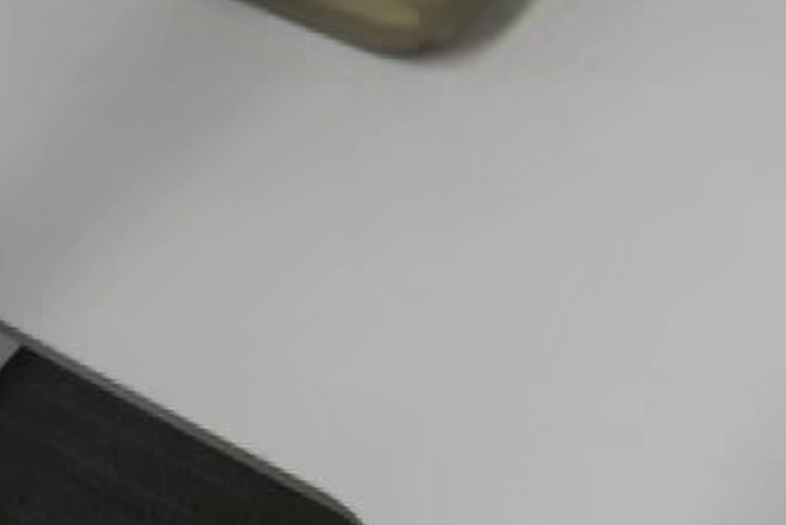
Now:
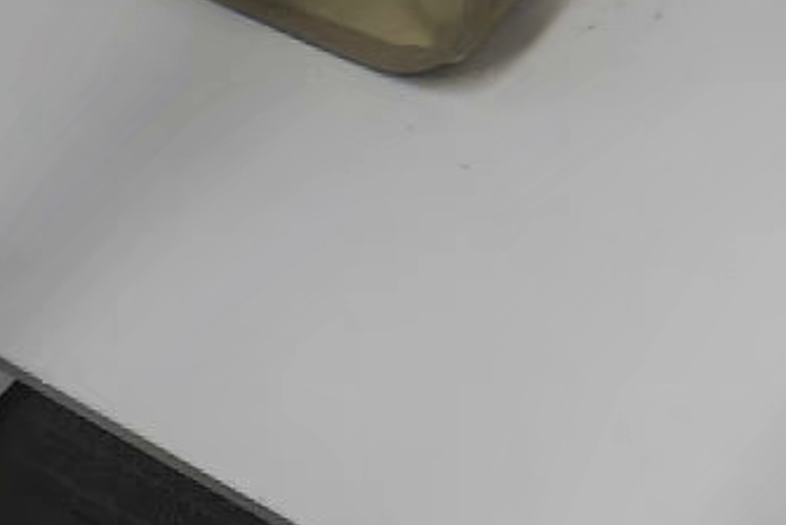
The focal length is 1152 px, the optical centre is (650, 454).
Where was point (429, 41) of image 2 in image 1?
[416, 19]
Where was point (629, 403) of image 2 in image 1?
[613, 364]
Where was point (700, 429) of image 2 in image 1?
[679, 387]
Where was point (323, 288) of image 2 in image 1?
[323, 260]
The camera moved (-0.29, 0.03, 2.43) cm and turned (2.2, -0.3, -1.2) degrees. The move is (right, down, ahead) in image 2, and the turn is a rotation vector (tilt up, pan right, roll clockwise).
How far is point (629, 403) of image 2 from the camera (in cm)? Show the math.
In image 1: (613, 364)
Lens distortion: small
Without the rotation = (613, 364) rotated by (-2.2, 0.3, 1.2) degrees = (621, 408)
Parallax in x = 621 - 629 = -8 px, too small to triangulate
Estimated depth ≈ 33.0 cm
